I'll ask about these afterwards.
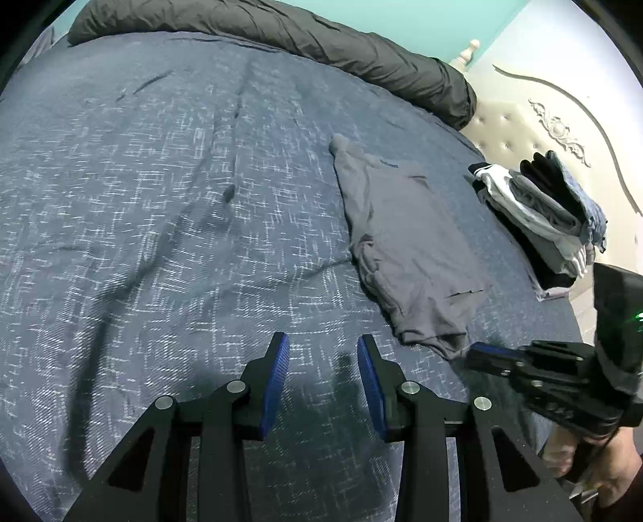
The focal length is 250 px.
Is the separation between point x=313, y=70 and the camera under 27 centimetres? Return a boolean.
False
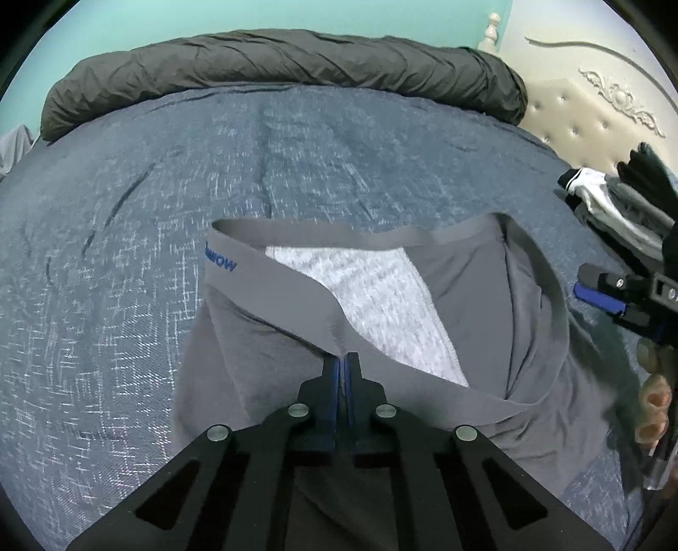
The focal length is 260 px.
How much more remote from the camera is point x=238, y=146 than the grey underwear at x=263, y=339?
14.1 centimetres
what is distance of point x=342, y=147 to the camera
29.2 centimetres
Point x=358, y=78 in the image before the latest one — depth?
69.2 centimetres
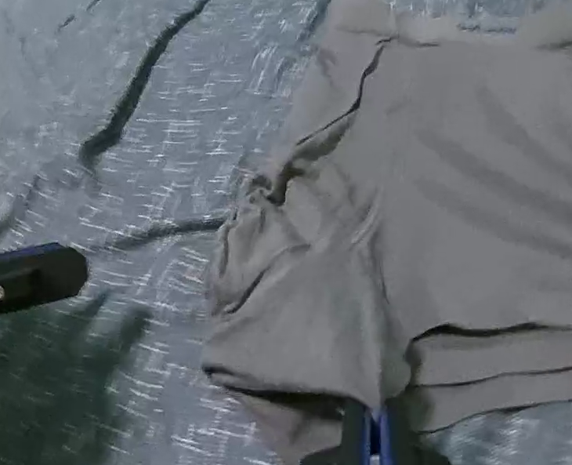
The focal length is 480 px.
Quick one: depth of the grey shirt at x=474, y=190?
18.7 centimetres
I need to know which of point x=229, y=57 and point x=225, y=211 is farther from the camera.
Point x=229, y=57
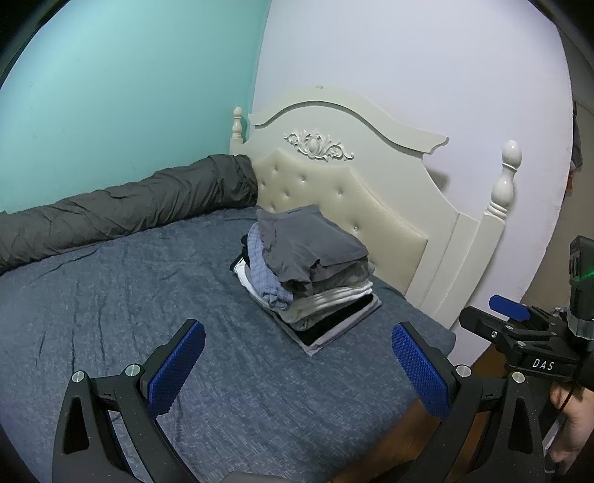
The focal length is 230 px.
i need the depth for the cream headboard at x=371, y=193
69.4 centimetres
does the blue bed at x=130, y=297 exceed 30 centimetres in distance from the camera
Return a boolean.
True
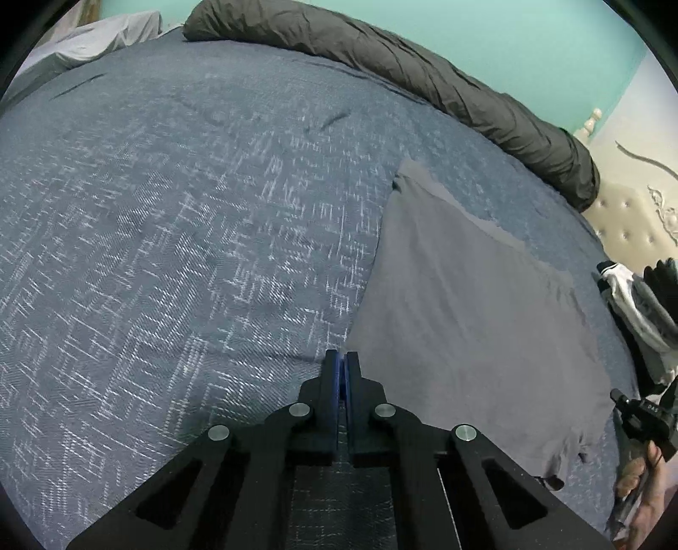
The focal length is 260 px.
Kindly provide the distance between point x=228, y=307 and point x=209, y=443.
6.7 centimetres
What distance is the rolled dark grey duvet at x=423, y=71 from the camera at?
57.5 centimetres
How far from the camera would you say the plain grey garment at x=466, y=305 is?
16.8 centimetres
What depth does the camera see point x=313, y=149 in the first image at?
26.3 centimetres
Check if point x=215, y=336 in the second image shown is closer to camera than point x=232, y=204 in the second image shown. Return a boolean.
True
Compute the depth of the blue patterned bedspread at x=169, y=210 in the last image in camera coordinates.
12.4 centimetres
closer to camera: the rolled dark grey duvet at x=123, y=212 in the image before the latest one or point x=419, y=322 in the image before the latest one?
Point x=419, y=322 in the image before the latest one
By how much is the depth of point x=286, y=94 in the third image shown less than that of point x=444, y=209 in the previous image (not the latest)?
26.2 centimetres
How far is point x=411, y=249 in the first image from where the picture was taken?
24.3 centimetres
